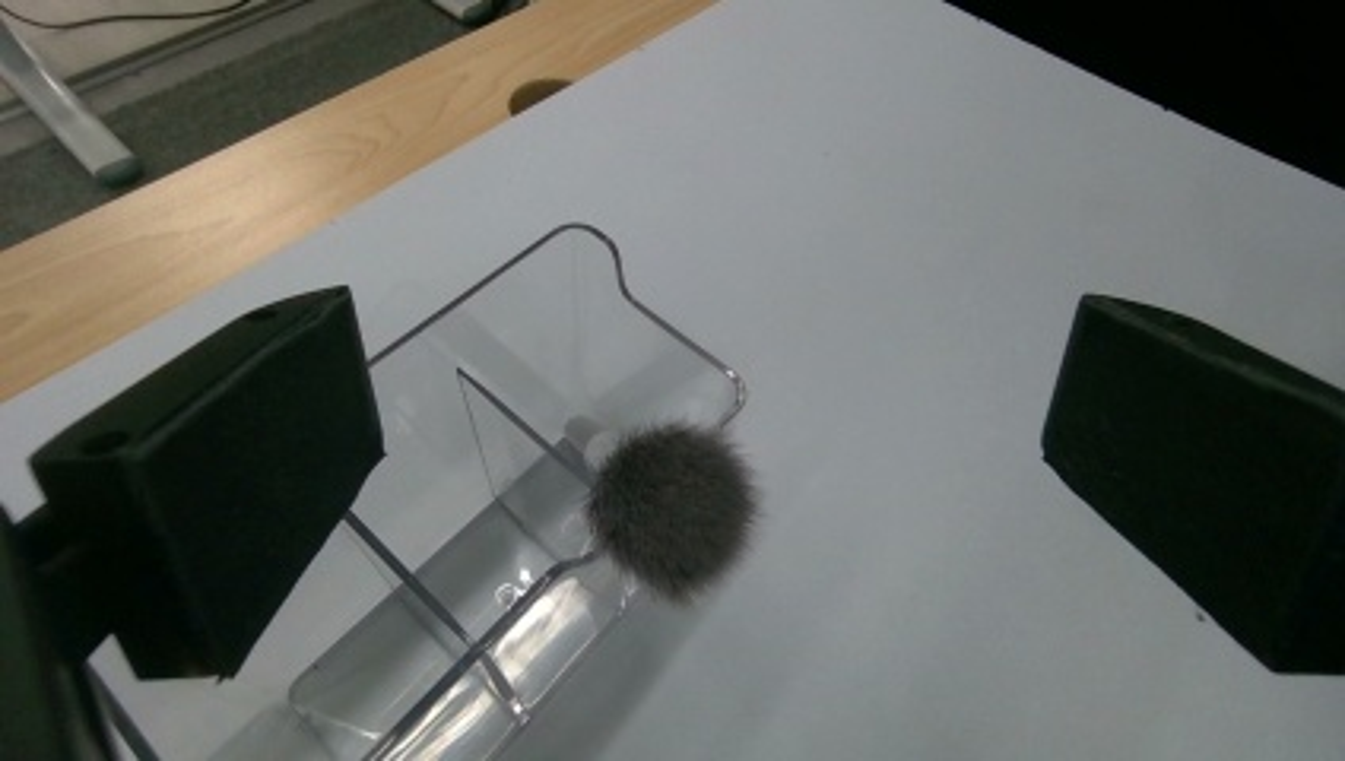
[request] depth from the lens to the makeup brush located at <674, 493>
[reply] 10.3 cm
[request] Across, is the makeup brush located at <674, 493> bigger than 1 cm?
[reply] Yes
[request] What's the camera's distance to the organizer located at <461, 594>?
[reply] 21.5 cm
